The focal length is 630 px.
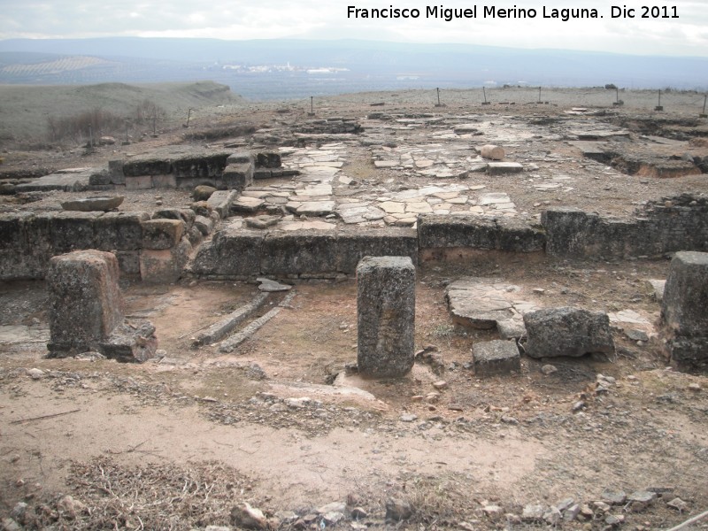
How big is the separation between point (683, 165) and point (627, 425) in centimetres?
928

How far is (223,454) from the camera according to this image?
144 inches

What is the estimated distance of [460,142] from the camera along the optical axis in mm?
15516

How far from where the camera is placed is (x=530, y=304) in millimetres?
6527

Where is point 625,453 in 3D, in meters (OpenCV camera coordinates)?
(1.62, 1.12, 3.75)

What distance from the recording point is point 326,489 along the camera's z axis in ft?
10.9

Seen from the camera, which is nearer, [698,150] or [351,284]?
[351,284]

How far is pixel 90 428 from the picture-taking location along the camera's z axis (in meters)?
3.88

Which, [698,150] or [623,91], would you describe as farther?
[623,91]

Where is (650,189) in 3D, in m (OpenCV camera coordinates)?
(4.80, -1.22, 10.17)

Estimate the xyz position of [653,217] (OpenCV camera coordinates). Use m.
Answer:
(3.75, -0.60, 7.88)

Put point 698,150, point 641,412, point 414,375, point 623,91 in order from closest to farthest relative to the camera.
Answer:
point 641,412, point 414,375, point 698,150, point 623,91

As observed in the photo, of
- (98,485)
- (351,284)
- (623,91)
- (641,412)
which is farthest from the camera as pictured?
(623,91)

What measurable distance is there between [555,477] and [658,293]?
12.5 ft

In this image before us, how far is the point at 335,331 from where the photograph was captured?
6496 millimetres

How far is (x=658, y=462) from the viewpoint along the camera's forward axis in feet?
12.0

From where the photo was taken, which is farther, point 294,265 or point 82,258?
point 294,265

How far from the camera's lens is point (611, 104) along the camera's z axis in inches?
957

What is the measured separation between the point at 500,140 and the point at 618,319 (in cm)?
1005

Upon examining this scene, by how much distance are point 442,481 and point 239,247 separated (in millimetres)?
4961

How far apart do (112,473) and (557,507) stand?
93.9 inches

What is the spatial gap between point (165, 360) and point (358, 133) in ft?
42.3

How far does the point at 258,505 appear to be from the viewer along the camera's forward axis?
10.6 ft
